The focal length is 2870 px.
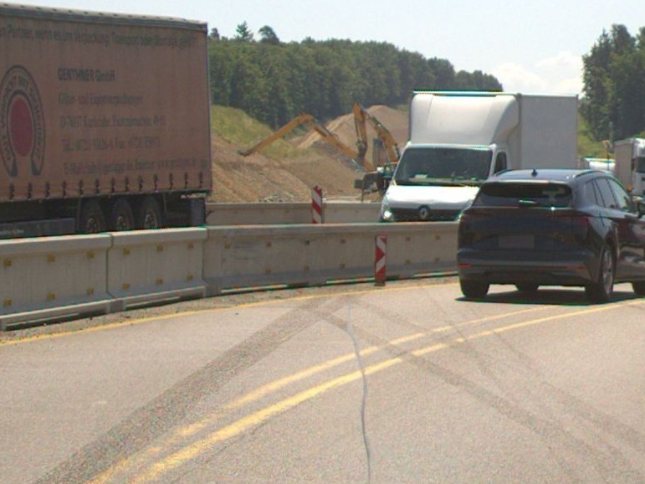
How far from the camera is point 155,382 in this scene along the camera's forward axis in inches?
793

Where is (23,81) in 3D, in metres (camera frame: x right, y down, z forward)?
(-4.33, -2.31, 41.87)

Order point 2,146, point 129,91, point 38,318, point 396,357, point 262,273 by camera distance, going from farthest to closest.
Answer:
point 129,91
point 2,146
point 262,273
point 38,318
point 396,357

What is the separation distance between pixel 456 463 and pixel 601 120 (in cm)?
4171

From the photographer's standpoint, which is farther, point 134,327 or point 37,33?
point 37,33

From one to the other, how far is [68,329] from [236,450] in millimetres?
11514

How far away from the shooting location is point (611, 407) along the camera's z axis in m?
19.0

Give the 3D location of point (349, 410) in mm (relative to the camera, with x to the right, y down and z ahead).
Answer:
(168, 1059, 18155)

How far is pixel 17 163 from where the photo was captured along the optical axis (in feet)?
136

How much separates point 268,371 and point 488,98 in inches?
1299

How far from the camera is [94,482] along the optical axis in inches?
550

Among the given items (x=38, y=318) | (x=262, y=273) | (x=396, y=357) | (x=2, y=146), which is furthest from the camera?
(x=2, y=146)

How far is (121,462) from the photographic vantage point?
49.3 feet

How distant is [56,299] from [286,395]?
25.6 ft

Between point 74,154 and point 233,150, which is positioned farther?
point 233,150

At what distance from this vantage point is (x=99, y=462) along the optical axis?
14892 mm

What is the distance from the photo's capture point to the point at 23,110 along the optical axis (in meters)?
41.8

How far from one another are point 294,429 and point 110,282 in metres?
12.0

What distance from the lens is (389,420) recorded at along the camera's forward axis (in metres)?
17.4

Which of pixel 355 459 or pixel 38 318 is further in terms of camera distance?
pixel 38 318

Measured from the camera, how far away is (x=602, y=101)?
185ft

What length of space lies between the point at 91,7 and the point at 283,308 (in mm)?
14899

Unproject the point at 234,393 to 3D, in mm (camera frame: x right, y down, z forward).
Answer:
(-595, 1014, 19475)
